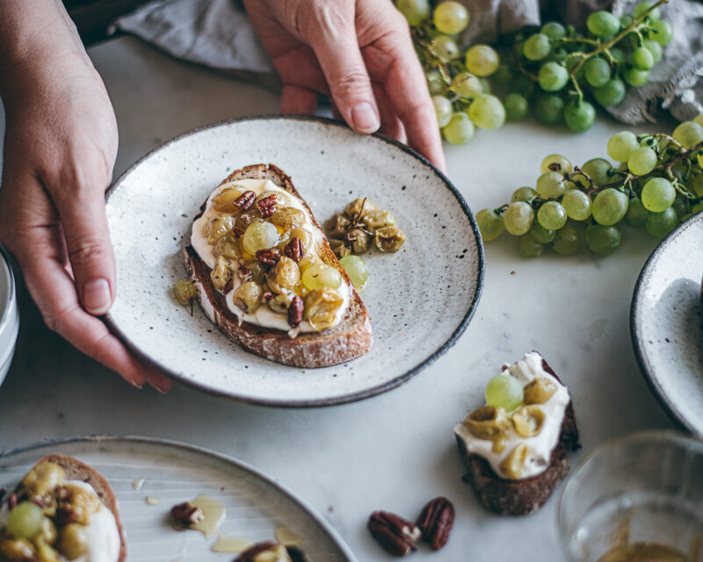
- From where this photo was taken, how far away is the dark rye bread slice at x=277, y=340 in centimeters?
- approximately 53.3 cm
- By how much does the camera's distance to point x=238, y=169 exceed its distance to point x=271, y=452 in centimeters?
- approximately 9.6 cm
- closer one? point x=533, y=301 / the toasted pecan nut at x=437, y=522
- the toasted pecan nut at x=437, y=522
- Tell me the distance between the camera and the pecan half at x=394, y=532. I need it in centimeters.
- approximately 49.4 cm
